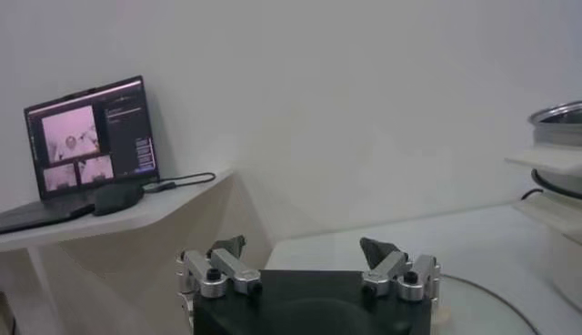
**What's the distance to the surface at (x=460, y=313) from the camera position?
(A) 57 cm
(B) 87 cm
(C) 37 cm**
(C) 37 cm

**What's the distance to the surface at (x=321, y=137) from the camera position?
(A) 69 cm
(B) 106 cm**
(A) 69 cm

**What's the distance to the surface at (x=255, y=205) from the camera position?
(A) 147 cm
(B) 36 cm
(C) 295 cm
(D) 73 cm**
(D) 73 cm

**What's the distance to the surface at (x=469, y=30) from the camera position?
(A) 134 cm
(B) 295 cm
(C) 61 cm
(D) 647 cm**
(C) 61 cm

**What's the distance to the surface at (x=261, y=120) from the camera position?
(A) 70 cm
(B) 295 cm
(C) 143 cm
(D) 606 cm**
(A) 70 cm

